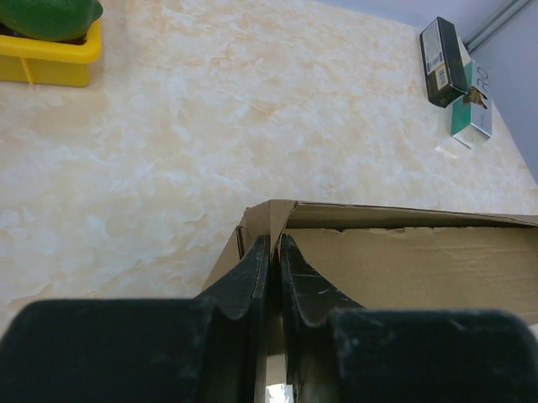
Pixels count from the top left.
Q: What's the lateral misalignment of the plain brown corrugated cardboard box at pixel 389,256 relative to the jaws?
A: From here, 6.9 cm right.
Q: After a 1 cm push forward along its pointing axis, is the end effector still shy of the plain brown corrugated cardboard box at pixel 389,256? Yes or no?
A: Yes.
